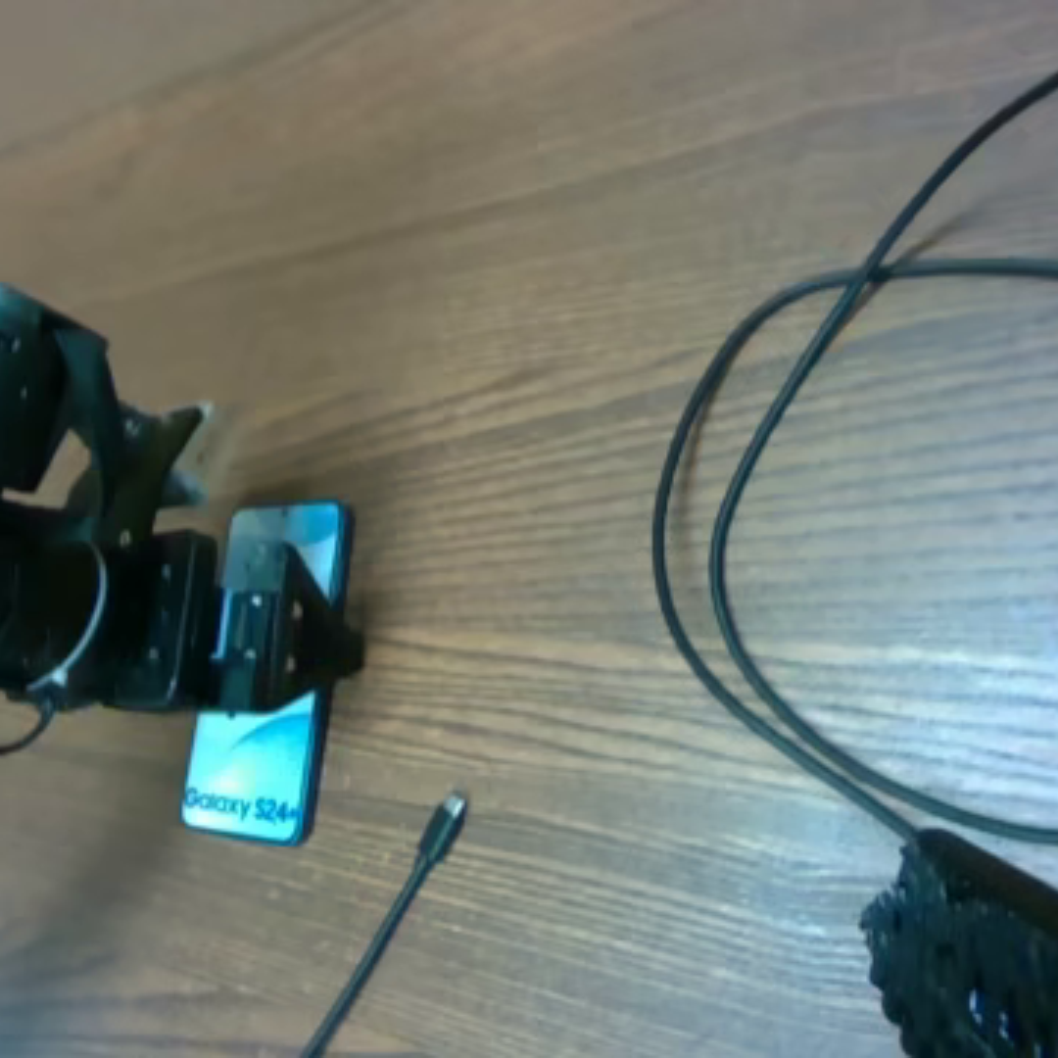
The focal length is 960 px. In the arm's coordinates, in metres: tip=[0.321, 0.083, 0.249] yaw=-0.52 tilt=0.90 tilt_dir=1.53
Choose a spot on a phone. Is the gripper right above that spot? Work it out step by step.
Phone: at (251, 792)
Going straight down, the gripper lands at: (839, 864)
Gap right in the picture ≈ -0.246 m
Gap up in the picture ≈ 0.029 m
Picture right, in the arm's axes = (cos(yaw), sin(yaw)) = (cos(-0.52), sin(-0.52)) = (0.868, -0.497)
Picture up, in the arm's axes = (-sin(yaw), cos(yaw)) = (0.497, 0.868)
Move = gap right · picture right + gap up · picture up = -0.246 · (0.868, -0.497) + 0.029 · (0.497, 0.868) = (-0.199, 0.147) m
New position = tip + move = (0.321, 0.083) + (-0.199, 0.147) = (0.122, 0.230) m
Length of the move = √((-0.199)² + 0.147²) = 0.247 m
Lined up (within 0.02 m)? 0.247 ≥ 0.02, so no
